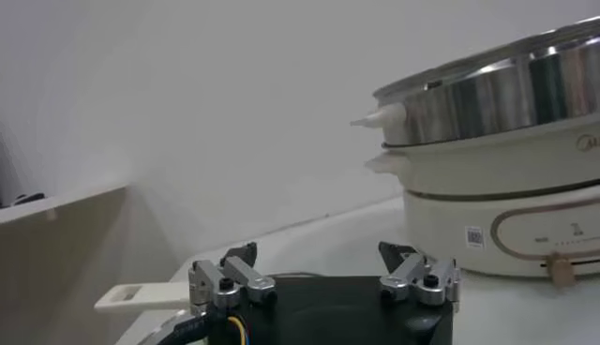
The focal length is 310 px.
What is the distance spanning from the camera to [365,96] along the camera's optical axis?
68.5 cm

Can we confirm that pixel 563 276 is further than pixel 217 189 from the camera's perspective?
No

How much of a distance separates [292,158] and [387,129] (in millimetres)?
350

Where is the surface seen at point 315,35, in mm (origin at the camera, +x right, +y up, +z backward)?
(33, 306, -664)

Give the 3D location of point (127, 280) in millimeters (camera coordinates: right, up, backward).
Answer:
(-428, -254, -758)

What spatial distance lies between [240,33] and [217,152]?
0.26 m

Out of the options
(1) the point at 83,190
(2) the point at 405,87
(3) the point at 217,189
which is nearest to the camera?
(2) the point at 405,87

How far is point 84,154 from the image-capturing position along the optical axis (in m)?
0.71

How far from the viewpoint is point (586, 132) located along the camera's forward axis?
0.827 ft

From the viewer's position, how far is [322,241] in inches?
23.12

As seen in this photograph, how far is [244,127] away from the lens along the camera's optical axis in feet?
2.28

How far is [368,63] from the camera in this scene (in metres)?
0.67

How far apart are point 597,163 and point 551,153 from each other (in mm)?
34

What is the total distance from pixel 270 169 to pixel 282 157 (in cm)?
3.8

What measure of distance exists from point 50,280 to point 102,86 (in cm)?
49.4

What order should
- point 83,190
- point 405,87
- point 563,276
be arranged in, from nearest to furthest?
1. point 563,276
2. point 405,87
3. point 83,190

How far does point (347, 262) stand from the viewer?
47.1 cm

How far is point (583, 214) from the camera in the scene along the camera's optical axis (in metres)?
0.26

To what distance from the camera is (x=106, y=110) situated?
69.0cm

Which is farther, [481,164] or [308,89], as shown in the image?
[308,89]

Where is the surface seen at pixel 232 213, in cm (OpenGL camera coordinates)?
(-15.8, -8.4, -73.0)

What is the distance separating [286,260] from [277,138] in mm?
282
